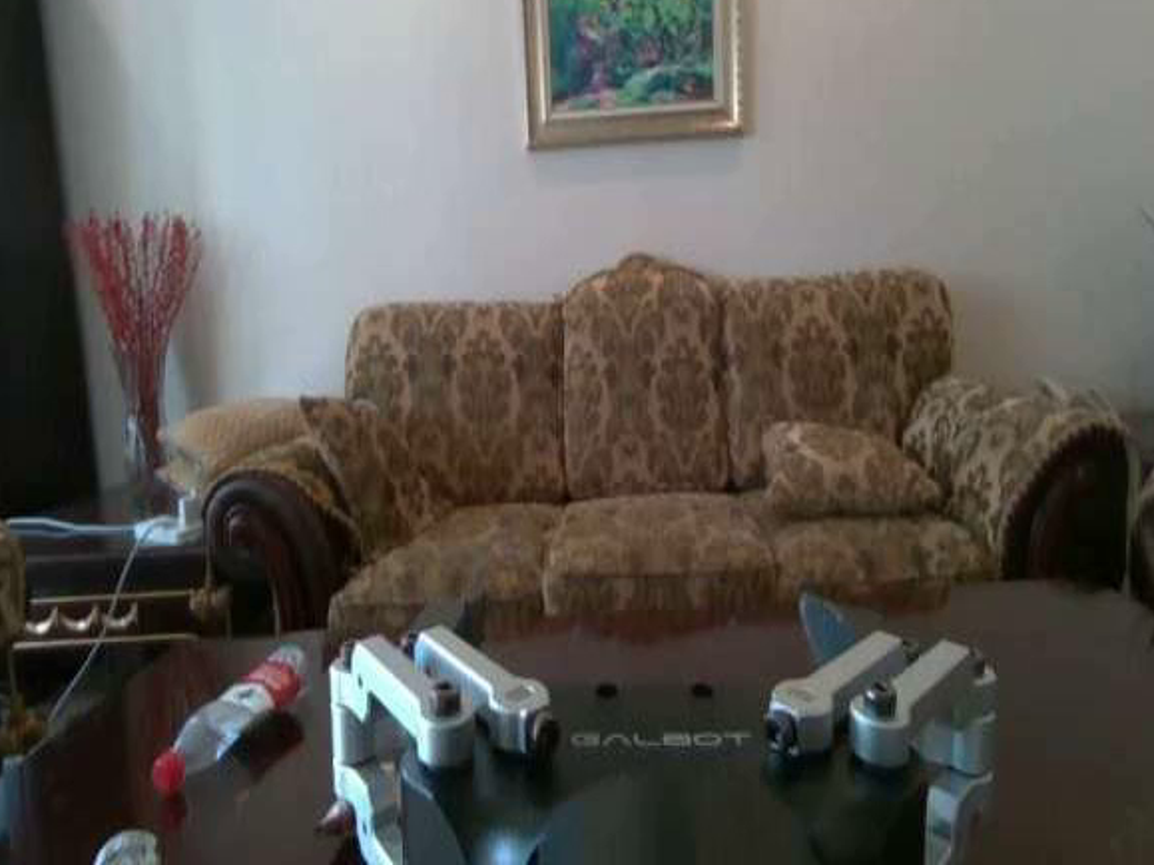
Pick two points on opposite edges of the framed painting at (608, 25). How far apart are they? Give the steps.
Actual size ~ 78.3 cm
Edges: (525, 29), (742, 20)
Apparent size = sqrt((742 - 525)**2 + (29 - 20)**2) = 217 px
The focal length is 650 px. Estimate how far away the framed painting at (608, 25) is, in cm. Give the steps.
Depth = focal length * actual size / apparent size = 650 * 78.3 / 217 = 234.5 cm
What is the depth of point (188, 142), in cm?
241.7
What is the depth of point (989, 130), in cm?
233.8
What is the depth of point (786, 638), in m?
1.03
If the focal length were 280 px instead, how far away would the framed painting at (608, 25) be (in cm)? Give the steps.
Depth = focal length * actual size / apparent size = 280 * 78.3 / 217 = 101.0 cm
